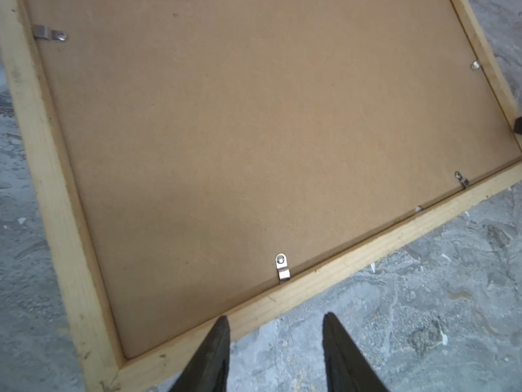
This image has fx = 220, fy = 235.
Q: Which is nearer the fingertip pads, the metal clip at (x=41, y=31) or the brown board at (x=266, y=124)?
A: brown board
